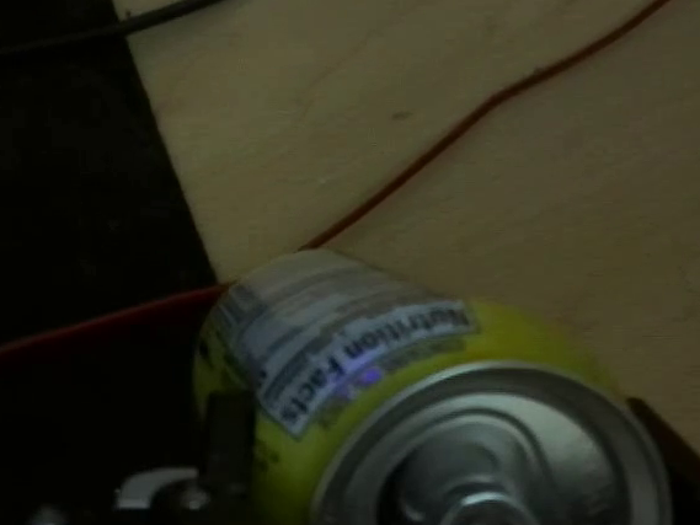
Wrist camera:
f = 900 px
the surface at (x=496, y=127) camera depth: 12.5 inches
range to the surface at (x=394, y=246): 12.5 inches
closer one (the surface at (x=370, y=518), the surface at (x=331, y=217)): the surface at (x=370, y=518)
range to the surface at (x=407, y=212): 12.4 inches
